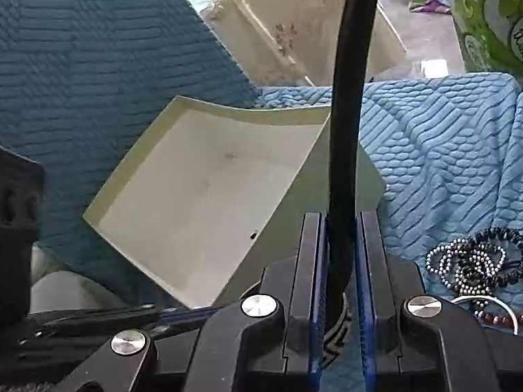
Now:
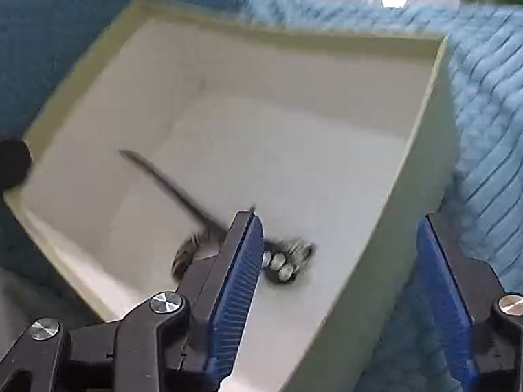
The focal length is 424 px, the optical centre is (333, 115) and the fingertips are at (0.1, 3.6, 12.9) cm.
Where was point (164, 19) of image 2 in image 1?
[198, 110]
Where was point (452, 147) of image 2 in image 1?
[380, 181]
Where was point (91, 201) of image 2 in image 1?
[148, 232]
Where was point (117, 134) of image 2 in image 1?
[168, 187]
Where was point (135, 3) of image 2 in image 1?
[176, 100]
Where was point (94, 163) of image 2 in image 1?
[152, 207]
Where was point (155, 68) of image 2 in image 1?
[194, 144]
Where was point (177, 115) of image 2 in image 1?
[212, 176]
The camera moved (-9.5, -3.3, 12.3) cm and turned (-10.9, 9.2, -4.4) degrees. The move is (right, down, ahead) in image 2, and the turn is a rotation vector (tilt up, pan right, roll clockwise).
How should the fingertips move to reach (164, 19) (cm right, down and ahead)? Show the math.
In image 1: (198, 110)
Lens distortion: too large to triangulate
Depth ≈ 28.7 cm
Right of the camera ≈ -12.4 cm
Down from the camera ≈ -7.0 cm
From the fingertips = (right, down, depth) − fingertips = (-12.4, -7.0, 28.7) − (0.1, 3.6, 12.9) = (-12.5, -10.6, 15.8) cm
Between the fingers? no
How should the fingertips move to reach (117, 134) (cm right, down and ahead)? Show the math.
In image 1: (168, 187)
Lens distortion: too large to triangulate
Depth ≈ 30.4 cm
Right of the camera ≈ -17.2 cm
Down from the camera ≈ 1.5 cm
From the fingertips = (right, down, depth) − fingertips = (-17.2, 1.5, 30.4) − (0.1, 3.6, 12.9) = (-17.3, -2.1, 17.5) cm
Between the fingers? no
